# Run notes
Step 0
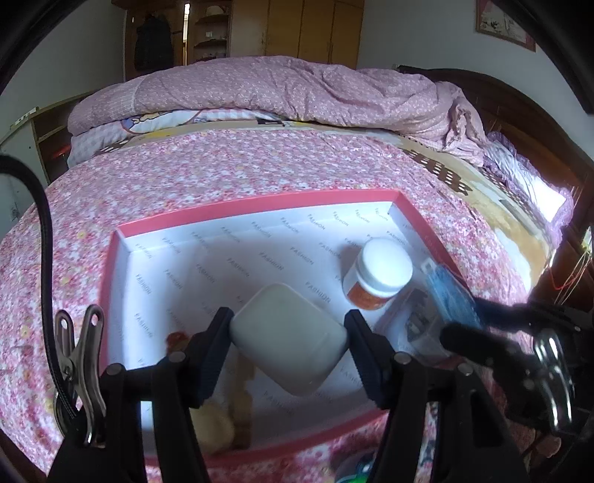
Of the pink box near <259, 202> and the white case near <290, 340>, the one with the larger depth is the pink box.
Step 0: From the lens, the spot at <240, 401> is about 11.3 cm away.
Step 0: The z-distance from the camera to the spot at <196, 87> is 50.1 cm.
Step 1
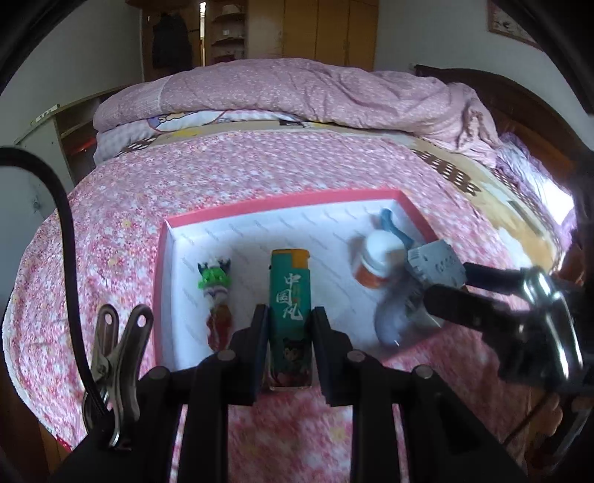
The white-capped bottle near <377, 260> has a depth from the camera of 18.0 cm.
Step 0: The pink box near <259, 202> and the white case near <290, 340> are 12.8 cm apart.
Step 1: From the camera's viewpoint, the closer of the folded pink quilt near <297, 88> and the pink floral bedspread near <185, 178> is the pink floral bedspread.
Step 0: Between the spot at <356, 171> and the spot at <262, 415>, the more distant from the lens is the spot at <356, 171>.
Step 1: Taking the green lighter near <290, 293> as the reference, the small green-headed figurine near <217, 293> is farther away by 6.0 cm.
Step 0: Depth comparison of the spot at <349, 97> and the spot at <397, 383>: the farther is the spot at <349, 97>.
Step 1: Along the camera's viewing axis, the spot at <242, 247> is 22.9 cm out.
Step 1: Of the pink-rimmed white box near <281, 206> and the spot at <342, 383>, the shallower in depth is the spot at <342, 383>.
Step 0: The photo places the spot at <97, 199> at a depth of 22.4 cm.
